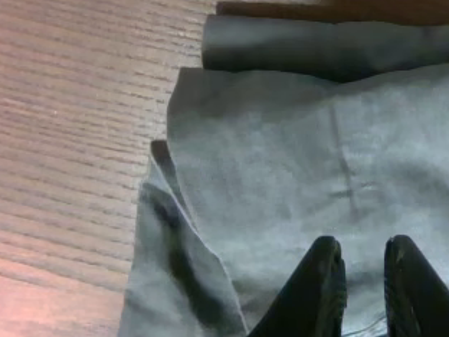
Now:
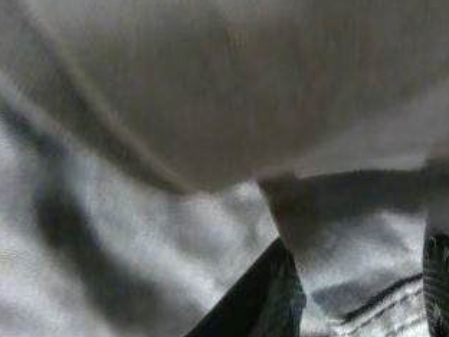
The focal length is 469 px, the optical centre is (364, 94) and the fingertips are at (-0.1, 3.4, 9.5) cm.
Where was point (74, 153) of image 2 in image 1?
[184, 227]
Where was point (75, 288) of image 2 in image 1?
[185, 301]
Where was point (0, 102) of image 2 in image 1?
[154, 203]
